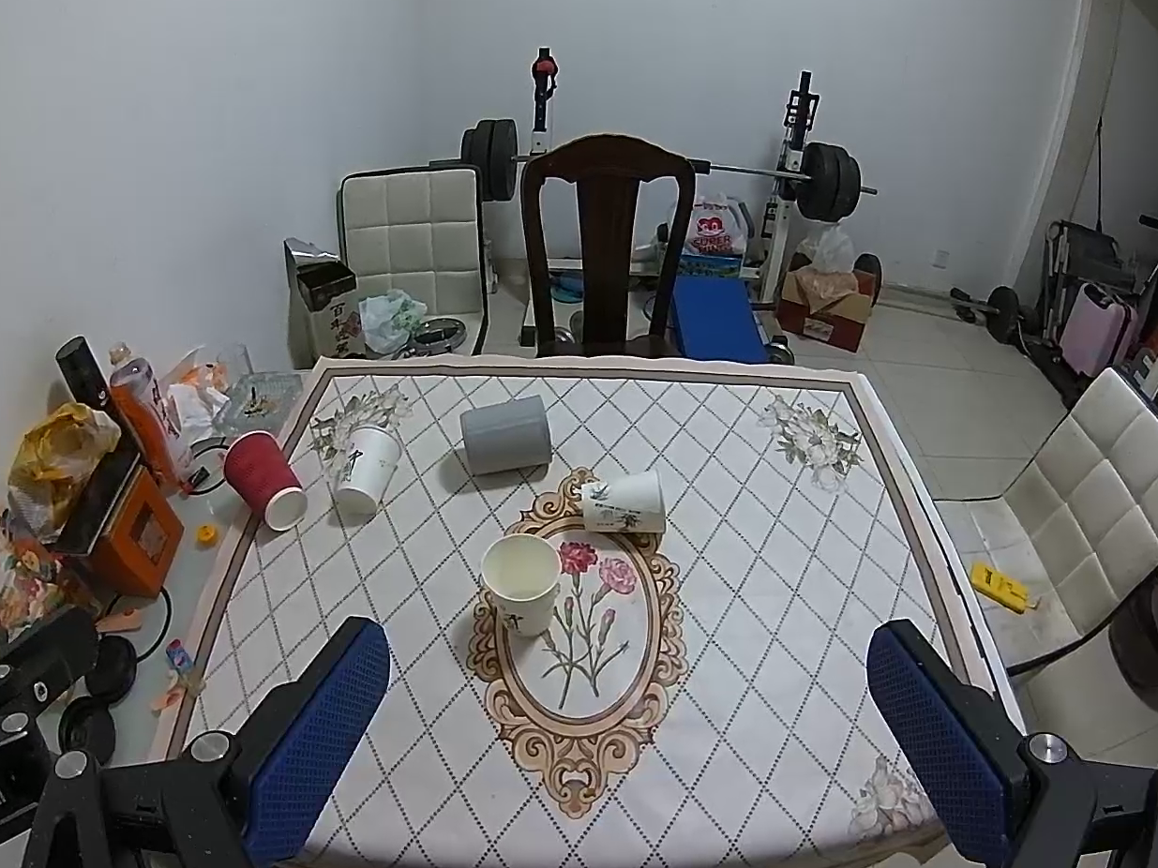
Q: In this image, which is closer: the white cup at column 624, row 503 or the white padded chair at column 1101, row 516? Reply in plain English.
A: Comparing how far the white cup at column 624, row 503 and the white padded chair at column 1101, row 516 are from the camera, the nearer is the white cup.
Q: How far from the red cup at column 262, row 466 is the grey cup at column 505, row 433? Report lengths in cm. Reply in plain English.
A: The straight-line distance between the grey cup at column 505, row 433 and the red cup at column 262, row 466 is 29.7 centimetres.
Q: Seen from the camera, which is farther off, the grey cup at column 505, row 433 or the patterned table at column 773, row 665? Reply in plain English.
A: Of the grey cup at column 505, row 433 and the patterned table at column 773, row 665, the one farther from the camera is the grey cup.
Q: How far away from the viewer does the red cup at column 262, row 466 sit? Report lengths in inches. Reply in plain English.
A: The depth of the red cup at column 262, row 466 is 22.7 inches.
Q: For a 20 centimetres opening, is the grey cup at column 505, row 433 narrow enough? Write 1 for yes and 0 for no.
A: 1
